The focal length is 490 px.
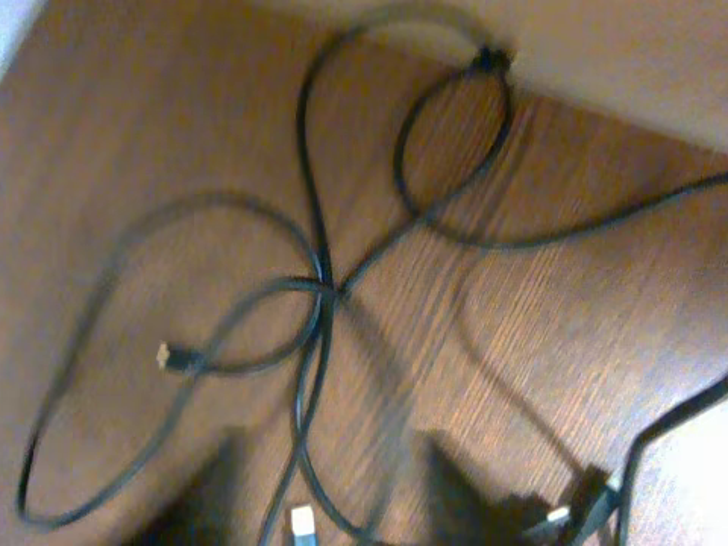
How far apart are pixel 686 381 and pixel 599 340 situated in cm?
4.5

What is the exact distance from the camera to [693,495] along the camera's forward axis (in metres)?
0.255

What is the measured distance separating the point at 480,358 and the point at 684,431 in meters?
0.107

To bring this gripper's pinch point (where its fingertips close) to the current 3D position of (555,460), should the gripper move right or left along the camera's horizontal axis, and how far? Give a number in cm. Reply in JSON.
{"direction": "right", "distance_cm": 10.8}

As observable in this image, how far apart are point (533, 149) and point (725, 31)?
10.1 cm

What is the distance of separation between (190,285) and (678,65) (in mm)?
309

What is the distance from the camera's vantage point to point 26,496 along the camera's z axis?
32.0cm

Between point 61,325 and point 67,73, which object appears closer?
point 61,325

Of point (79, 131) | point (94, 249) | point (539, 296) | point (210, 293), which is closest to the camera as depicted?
point (539, 296)

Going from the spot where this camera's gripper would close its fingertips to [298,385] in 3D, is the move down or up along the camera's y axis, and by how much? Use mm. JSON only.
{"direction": "down", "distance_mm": 35}

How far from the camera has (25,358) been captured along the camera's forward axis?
0.340 meters

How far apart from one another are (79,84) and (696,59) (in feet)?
1.363

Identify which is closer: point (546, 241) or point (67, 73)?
point (546, 241)

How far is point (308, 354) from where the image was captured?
30.4 cm

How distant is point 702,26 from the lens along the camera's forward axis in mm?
236

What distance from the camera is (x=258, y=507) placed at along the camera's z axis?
0.955ft

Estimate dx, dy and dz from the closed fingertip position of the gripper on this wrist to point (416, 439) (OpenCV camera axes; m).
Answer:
(0.035, 0.060, 0.189)

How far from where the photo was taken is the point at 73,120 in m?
0.373

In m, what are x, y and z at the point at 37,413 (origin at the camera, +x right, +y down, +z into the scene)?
(-0.230, 0.099, 0.330)

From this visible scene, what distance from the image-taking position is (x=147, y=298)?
0.332 metres

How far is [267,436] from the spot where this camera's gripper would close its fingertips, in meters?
0.221

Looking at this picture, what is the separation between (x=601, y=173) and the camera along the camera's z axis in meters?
0.293

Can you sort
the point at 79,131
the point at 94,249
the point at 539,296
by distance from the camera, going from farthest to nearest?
the point at 79,131, the point at 94,249, the point at 539,296

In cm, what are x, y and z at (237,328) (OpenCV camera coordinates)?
(-8.3, 3.6, 31.5)

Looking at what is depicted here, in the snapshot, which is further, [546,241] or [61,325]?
[61,325]

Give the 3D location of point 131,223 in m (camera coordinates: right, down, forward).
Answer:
(-0.168, -0.036, 0.345)

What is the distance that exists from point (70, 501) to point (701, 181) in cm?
43.3
